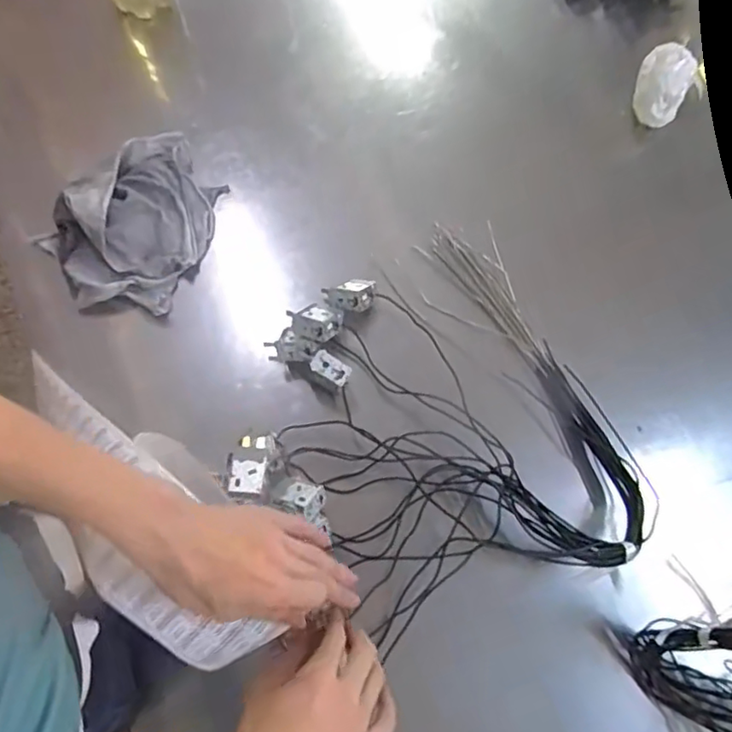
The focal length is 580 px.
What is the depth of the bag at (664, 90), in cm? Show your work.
Edges: (692, 53), (634, 114)
Real span ≈ 10.5 cm
Span in the image = √((692 - 634)² + (114 - 53)²) = 84 px
Distance from the camera = focal length × real span / span in the image = 580 × 10.5 / 84 = 72.5 cm
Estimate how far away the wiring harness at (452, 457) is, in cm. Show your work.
Edges: (434, 232), (641, 550)
Real span ≈ 38.3 cm
Span in the image = √((641 - 434)² + (550 - 232)²) = 379 px
Distance from the camera = focal length × real span / span in the image = 580 × 38.3 / 379 = 58.6 cm
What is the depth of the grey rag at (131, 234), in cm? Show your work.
Edges: (82, 309), (226, 185)
Real span ≈ 21.4 cm
Span in the image = √((226 - 82)² + (309 - 185)²) = 190 px
Distance from the camera = focal length × real span / span in the image = 580 × 21.4 / 190 = 65.3 cm
